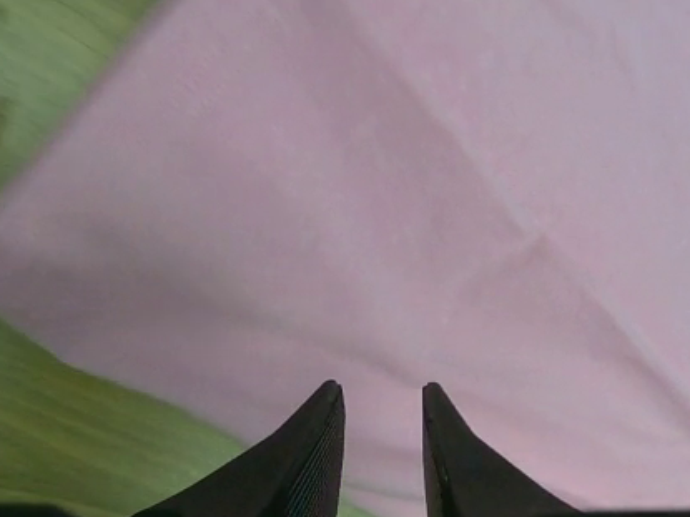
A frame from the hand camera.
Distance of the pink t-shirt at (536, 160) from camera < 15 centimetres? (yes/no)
no
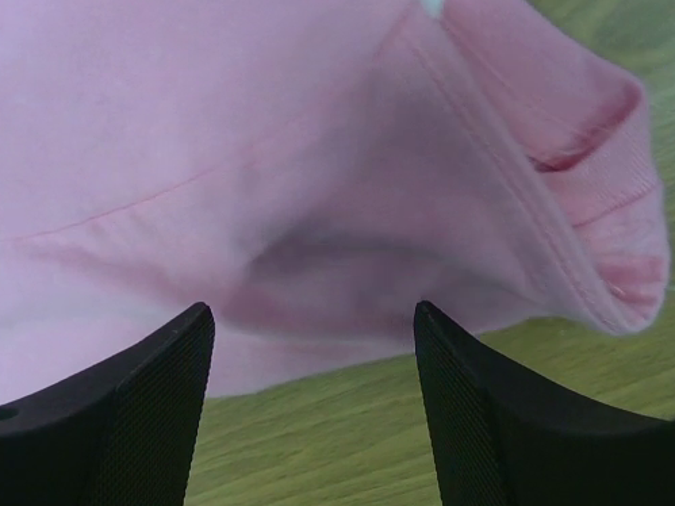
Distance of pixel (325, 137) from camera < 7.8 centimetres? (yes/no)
no
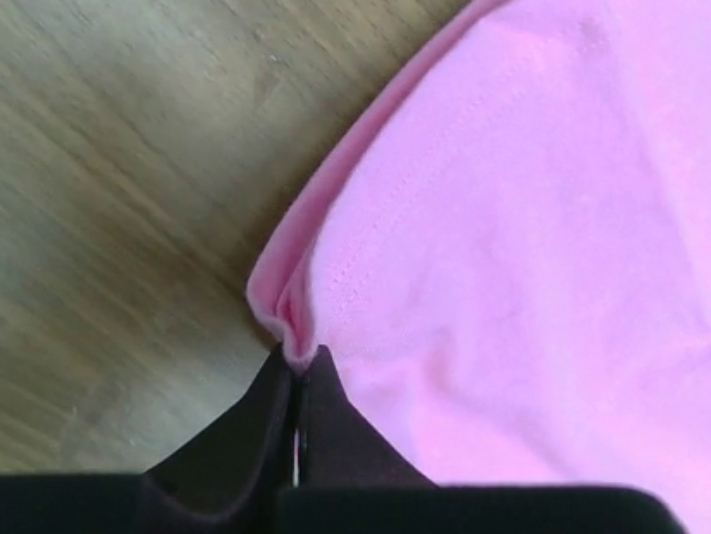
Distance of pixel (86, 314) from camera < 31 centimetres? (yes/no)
yes
